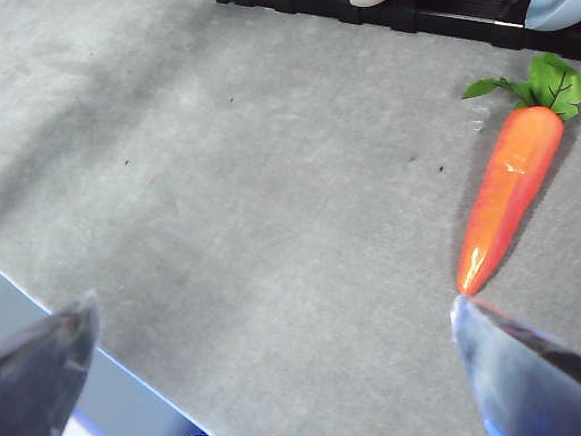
closest to cam between the spot at pixel (571, 240) and the spot at pixel (75, 138)?
Answer: The spot at pixel (571, 240)
closest to cam between the spot at pixel (491, 215) and the spot at pixel (180, 340)?
Answer: The spot at pixel (491, 215)
closest to cam between the spot at pixel (59, 77) and the spot at pixel (398, 418)?
Answer: The spot at pixel (398, 418)
Can you tell how far the carrot at (506, 195) is from the camera? (Unit: cm) Round it. Say it as you would aloud.
Answer: Thirty-four centimetres
For this image, is the spot at pixel (349, 337) less than 60 centimetres away from the camera? Yes or no?
Answer: Yes
